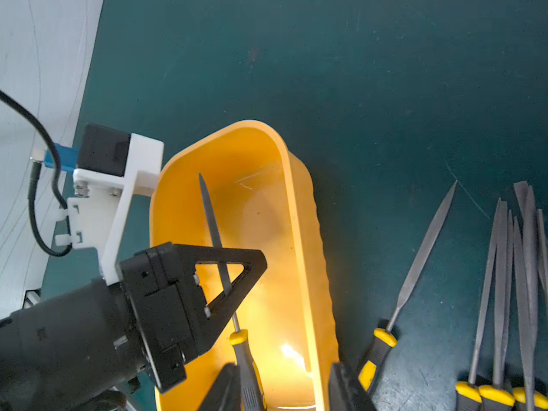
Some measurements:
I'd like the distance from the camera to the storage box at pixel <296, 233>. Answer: 0.20 meters
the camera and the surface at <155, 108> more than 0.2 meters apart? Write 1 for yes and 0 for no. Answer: 1
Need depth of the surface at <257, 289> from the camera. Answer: 0.29 meters
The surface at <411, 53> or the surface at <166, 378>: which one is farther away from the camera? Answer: The surface at <411, 53>
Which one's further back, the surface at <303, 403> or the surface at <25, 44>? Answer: The surface at <25, 44>
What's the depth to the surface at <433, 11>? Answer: 0.25 meters
